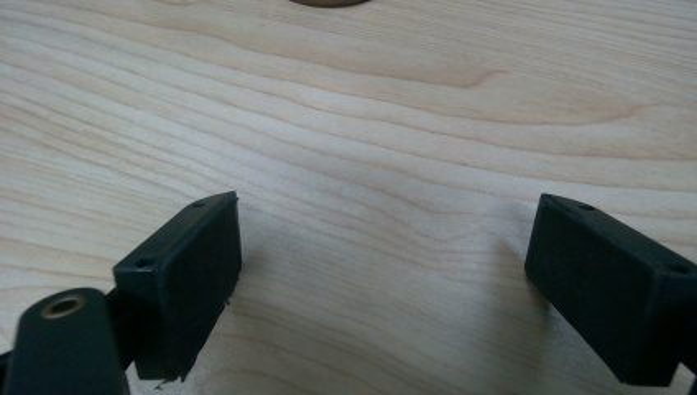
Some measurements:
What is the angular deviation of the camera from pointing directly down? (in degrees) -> 27 deg
